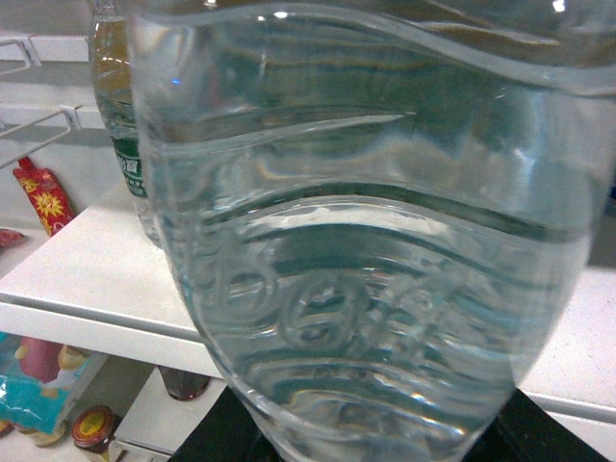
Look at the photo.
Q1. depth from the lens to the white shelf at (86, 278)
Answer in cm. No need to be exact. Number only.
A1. 34

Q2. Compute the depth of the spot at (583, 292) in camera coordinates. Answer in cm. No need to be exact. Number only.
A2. 31

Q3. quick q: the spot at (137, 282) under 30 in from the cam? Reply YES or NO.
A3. YES.

